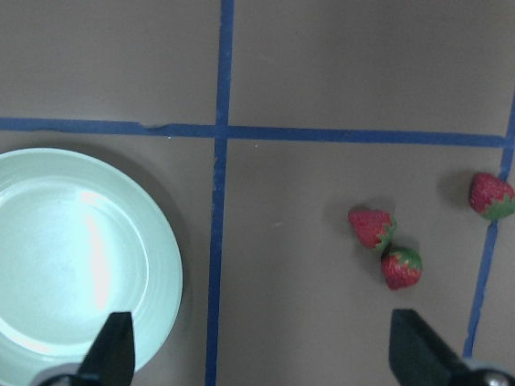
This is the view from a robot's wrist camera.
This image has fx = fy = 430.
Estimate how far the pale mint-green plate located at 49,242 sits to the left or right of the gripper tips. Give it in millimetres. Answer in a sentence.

With respect to the gripper tips, the lateral displacement of the pale mint-green plate located at 49,242 is 158 mm to the left.

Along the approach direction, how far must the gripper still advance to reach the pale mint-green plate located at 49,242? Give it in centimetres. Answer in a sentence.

Along the gripper's pointing direction, the pale mint-green plate located at 49,242 lies ahead of the fingertips by 18 cm.

